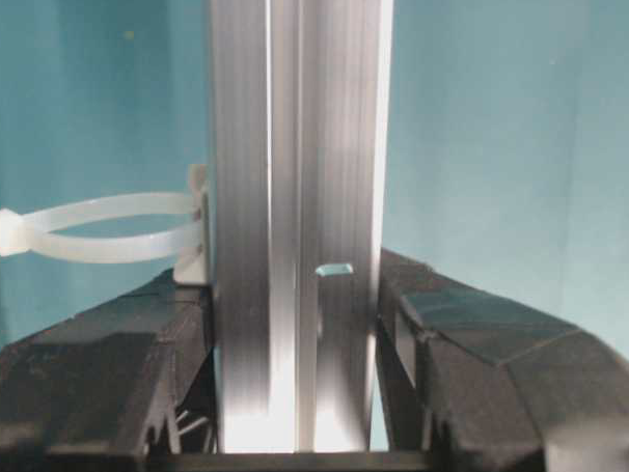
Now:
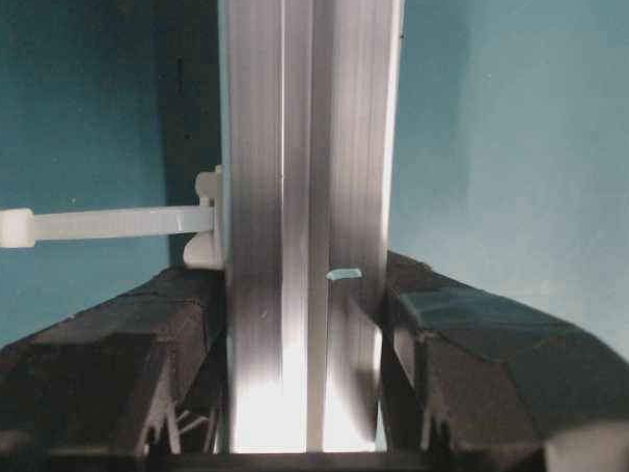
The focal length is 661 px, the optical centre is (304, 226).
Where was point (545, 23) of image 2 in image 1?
[399, 28]
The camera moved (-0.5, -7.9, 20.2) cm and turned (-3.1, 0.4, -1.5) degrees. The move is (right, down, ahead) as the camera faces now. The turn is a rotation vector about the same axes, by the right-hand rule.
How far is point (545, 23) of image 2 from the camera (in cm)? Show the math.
In image 1: (399, 28)
Lens distortion: small
Without the rotation = (399, 28) rotated by (3.1, -0.4, 1.5) degrees = (402, -9)
Disparity in x = 402 - 545 = -143 px
Pixels from centre = 402 - 304 = 98 px
Depth = (focal length * move right - pixels from centre * move ahead) / disparity = (661 * (-0.5) - 98 * 20.2) / (-143) = (-330.5 - 1979.6) / (-143) = -2310.1 / (-143) = 16.2 cm
